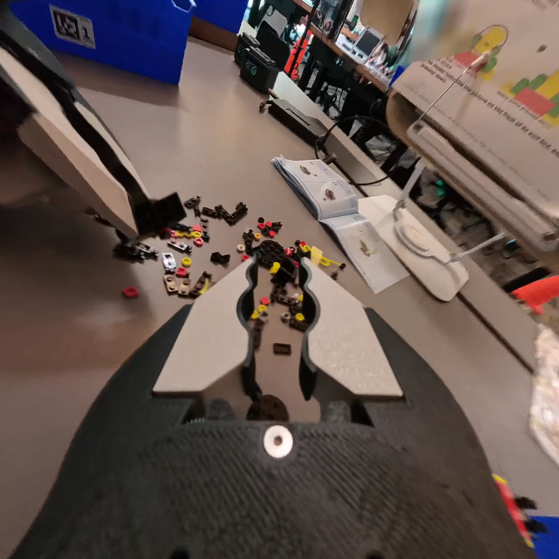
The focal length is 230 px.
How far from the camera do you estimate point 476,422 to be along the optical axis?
250 millimetres

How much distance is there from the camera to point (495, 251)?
9.190ft

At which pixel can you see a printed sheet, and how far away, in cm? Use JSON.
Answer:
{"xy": [496, 100], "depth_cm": 26.4}

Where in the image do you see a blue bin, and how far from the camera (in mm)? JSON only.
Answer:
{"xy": [127, 36], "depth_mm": 321}

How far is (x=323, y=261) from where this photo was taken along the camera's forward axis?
0.977 ft

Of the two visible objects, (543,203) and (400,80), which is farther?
(400,80)

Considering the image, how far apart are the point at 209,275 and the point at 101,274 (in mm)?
80

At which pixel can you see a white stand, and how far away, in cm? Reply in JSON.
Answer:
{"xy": [423, 248], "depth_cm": 40.9}

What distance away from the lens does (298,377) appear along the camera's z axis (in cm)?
19.8

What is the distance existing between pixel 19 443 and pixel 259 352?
0.141 m

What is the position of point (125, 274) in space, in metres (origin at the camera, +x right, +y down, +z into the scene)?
(-0.124, -0.004, 0.188)

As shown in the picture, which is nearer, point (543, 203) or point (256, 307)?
point (256, 307)

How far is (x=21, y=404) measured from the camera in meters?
0.126

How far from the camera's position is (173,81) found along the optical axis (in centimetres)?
38.9

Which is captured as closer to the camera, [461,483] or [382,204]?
[461,483]

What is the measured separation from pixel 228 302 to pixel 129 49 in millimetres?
456

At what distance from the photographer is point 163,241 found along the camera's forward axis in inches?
8.62

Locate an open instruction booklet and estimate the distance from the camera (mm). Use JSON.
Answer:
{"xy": [329, 205], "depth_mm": 356}

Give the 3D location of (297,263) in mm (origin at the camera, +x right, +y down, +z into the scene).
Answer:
(20, -19, 271)

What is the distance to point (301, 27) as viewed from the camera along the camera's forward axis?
3640 millimetres

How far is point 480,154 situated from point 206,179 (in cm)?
32.5
